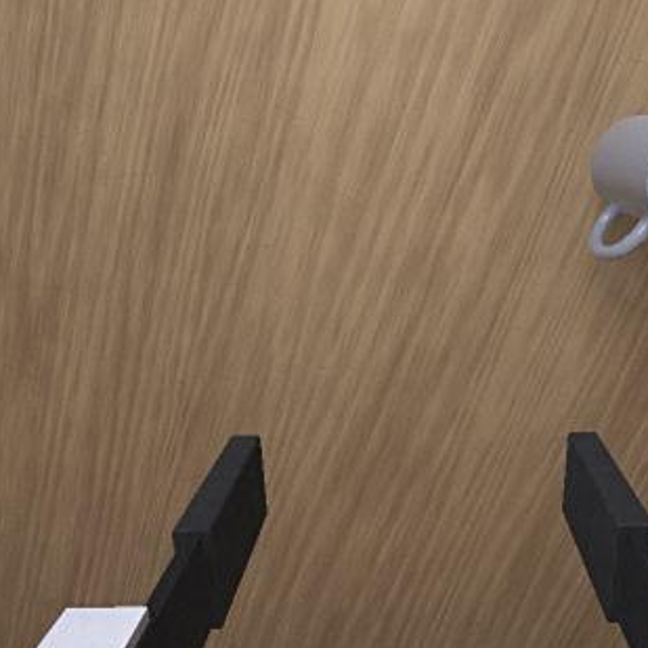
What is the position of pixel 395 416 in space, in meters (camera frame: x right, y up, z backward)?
(0.061, -0.075, -0.464)

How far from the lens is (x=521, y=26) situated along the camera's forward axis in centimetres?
36.2

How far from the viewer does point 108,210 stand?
43.8 cm

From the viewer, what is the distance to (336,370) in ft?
1.50

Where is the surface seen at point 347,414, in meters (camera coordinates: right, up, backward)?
(0.022, -0.073, -0.468)

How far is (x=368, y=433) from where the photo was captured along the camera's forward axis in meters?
0.47

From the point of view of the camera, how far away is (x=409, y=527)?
0.50m

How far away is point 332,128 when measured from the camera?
1.311 ft

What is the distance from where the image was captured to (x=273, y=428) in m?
0.48

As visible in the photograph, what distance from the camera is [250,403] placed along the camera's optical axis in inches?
18.70

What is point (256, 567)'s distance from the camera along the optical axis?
1.726ft
